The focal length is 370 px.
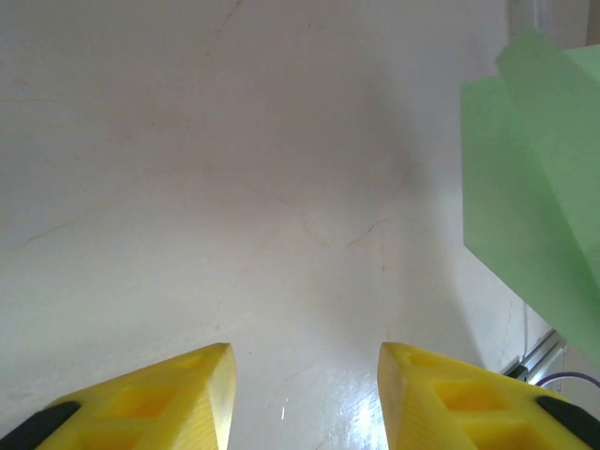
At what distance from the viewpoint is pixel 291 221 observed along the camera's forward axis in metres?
0.21

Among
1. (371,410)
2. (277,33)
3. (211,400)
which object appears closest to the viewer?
(211,400)

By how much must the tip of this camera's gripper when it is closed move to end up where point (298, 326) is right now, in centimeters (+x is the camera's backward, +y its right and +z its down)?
(-12.8, -0.3, 2.7)

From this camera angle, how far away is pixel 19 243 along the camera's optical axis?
0.13 m

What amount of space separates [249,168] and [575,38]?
521mm

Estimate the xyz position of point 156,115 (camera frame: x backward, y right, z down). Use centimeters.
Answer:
(-15.4, -6.1, -4.6)

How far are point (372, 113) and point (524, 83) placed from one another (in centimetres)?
8.7

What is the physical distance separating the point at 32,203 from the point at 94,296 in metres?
0.04

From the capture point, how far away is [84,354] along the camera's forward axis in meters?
0.15

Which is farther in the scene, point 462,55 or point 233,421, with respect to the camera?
point 462,55

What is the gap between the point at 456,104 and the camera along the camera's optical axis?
306 mm

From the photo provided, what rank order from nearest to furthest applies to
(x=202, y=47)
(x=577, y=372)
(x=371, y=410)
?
(x=202, y=47) → (x=371, y=410) → (x=577, y=372)

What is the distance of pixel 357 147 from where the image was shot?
0.772ft

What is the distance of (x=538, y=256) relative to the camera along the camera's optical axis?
0.664 ft

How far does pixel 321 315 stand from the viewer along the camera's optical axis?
0.23 metres

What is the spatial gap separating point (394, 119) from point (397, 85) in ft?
0.08

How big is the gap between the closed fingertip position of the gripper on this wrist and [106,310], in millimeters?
100

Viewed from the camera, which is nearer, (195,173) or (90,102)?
(90,102)

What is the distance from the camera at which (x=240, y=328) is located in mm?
195

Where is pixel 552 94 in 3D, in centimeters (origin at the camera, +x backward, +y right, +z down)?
(-17.2, 11.9, -6.2)

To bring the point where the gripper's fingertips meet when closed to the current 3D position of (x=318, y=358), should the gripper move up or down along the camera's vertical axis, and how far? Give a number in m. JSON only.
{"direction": "down", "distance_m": 0.051}

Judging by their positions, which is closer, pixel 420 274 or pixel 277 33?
pixel 277 33

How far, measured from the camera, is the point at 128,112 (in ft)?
0.48

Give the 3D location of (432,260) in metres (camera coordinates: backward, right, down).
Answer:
(-0.312, 0.112, 0.030)

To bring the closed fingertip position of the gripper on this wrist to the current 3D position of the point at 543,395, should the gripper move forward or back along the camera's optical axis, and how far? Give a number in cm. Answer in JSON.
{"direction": "back", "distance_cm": 3.0}

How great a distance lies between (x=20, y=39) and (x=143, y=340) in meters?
0.12

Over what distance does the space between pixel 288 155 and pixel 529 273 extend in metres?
0.15
